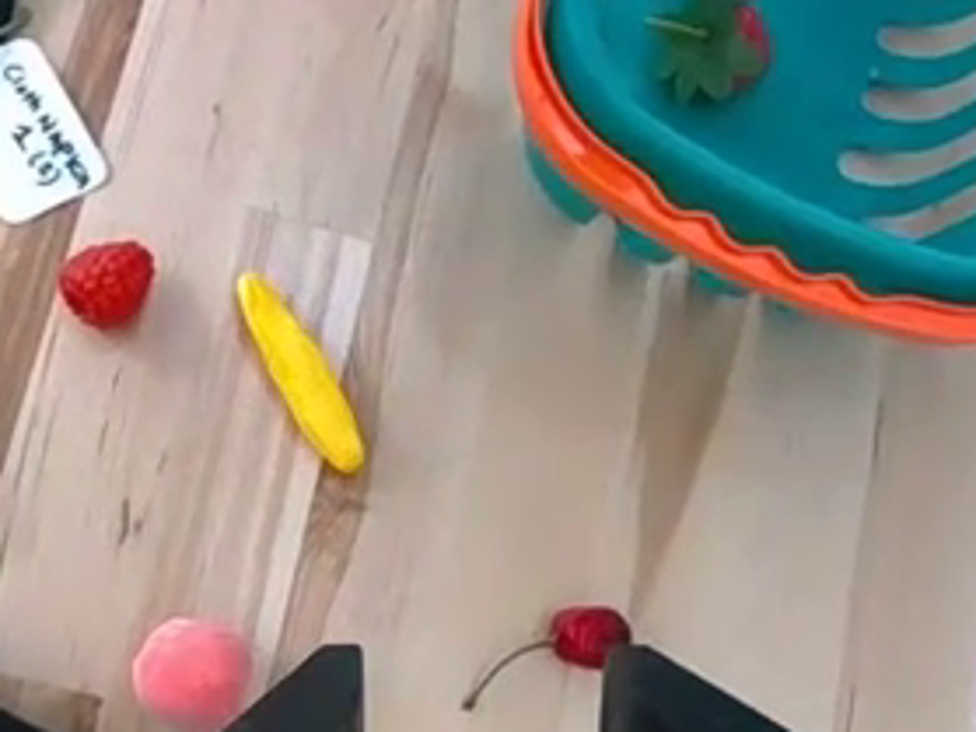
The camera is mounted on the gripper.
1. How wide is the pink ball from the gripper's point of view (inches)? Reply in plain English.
The pink ball is approximately 1.2 inches in width.
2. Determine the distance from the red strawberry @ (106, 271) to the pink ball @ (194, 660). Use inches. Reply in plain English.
A straight line from the red strawberry @ (106, 271) to the pink ball @ (194, 660) would be 4.4 inches long.
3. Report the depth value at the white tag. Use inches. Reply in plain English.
The camera sees the white tag at a depth of 13.3 inches.
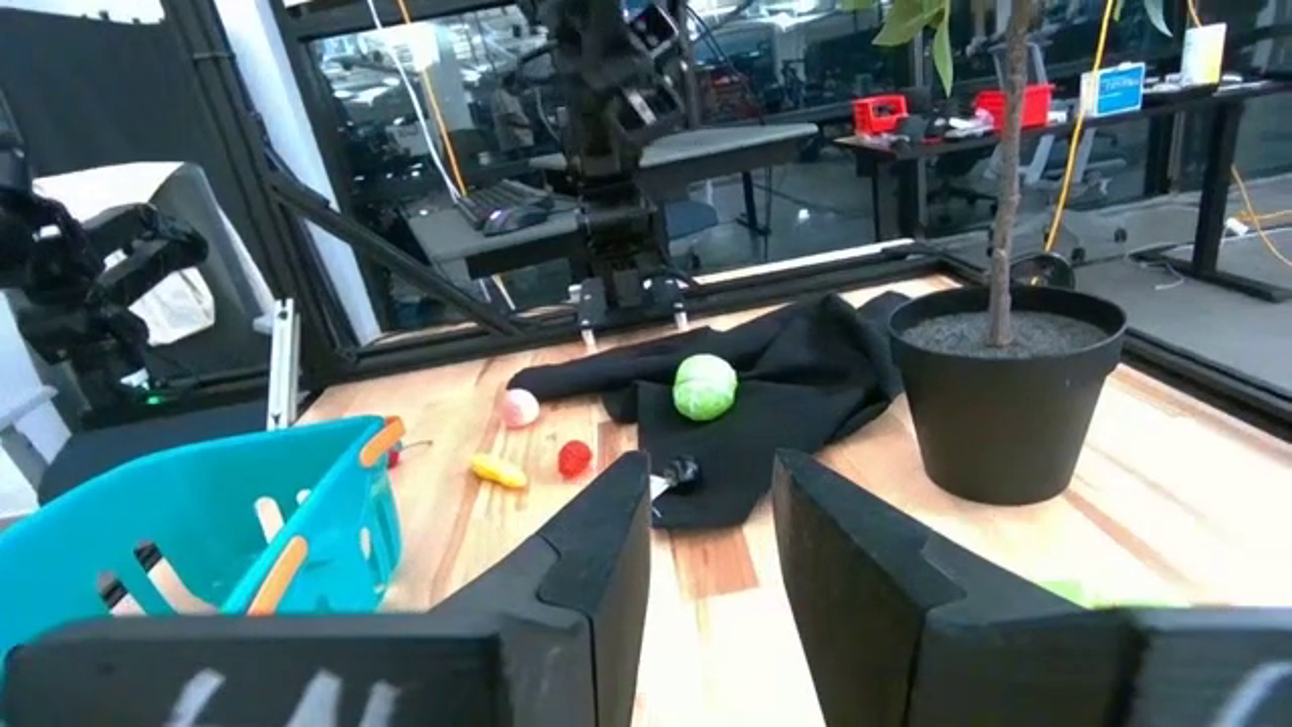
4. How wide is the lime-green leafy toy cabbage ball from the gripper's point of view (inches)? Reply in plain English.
The lime-green leafy toy cabbage ball is approximately 1.9 inches in width.
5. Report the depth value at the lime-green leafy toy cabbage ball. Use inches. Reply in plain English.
The camera sees the lime-green leafy toy cabbage ball at a depth of 19.9 inches.
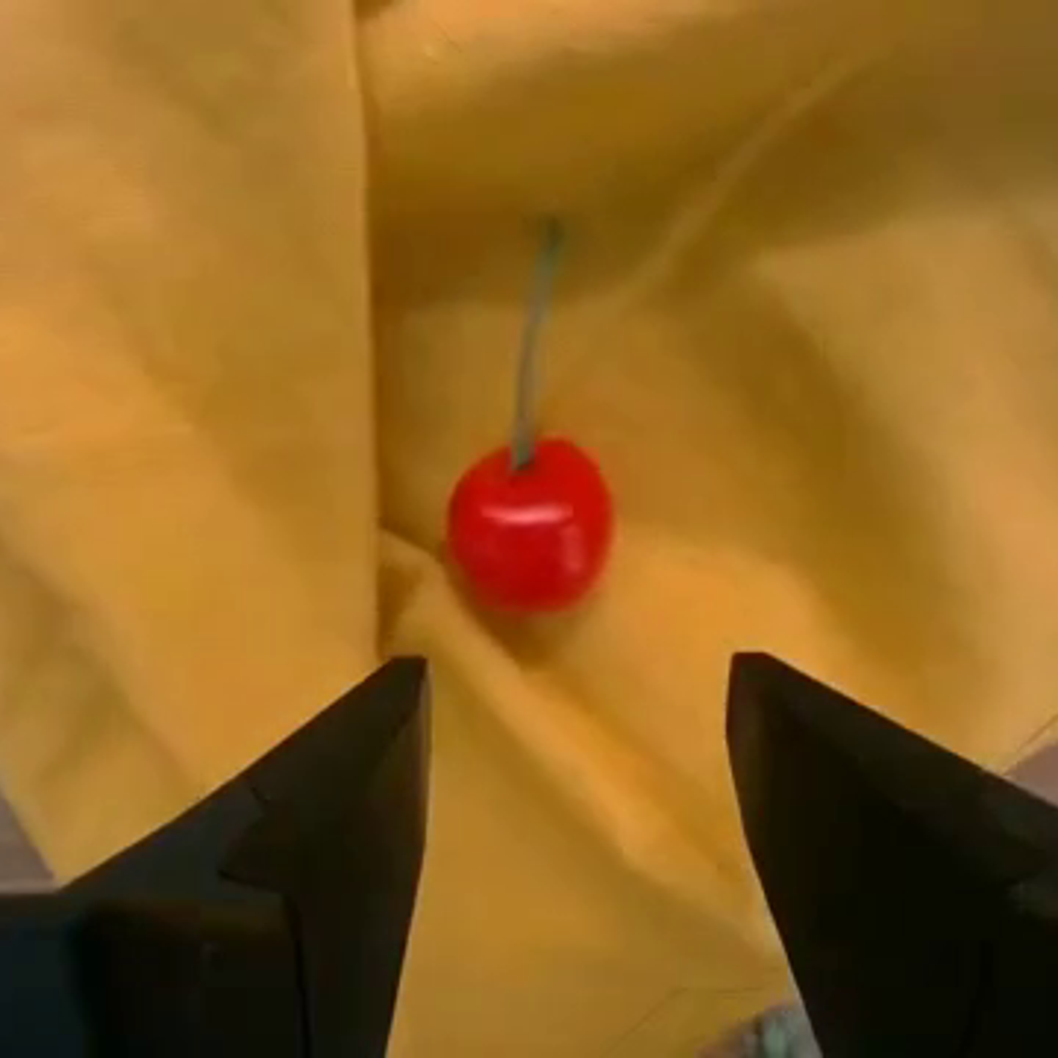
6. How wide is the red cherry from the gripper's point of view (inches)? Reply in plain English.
The red cherry is approximately 0.9 inches in width.
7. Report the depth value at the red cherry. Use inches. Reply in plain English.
The camera sees the red cherry at a depth of 5.3 inches.
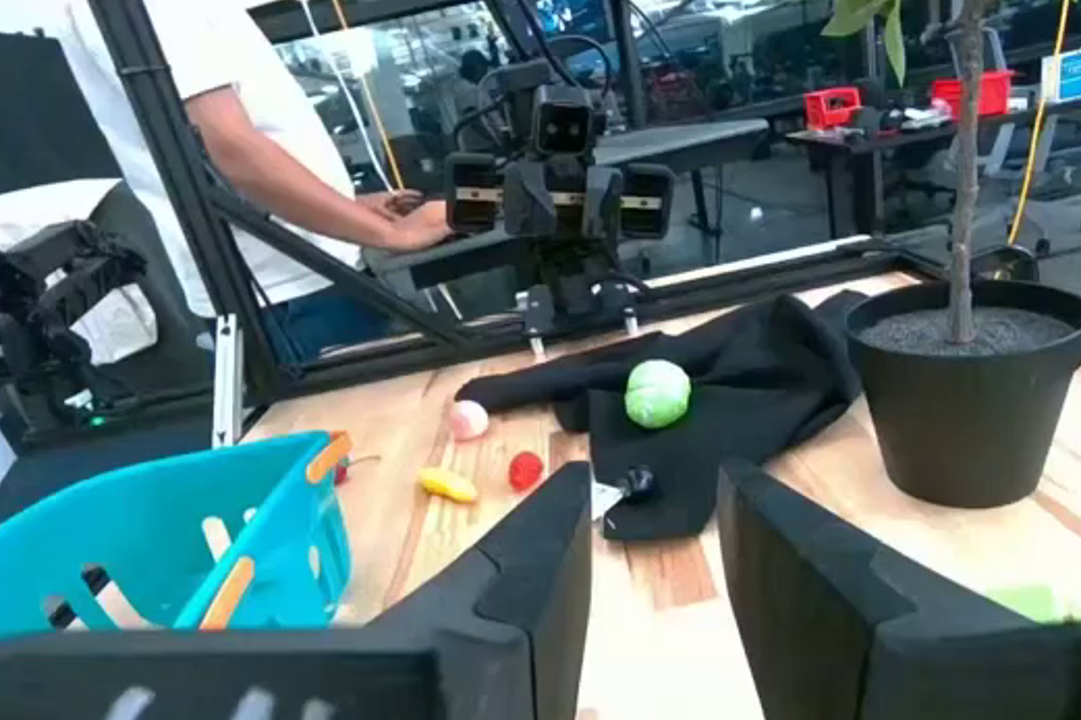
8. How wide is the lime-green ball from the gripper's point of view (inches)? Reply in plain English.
The lime-green ball is approximately 1.8 inches in width.
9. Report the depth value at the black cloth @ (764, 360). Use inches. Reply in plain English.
The camera sees the black cloth @ (764, 360) at a depth of 21.2 inches.
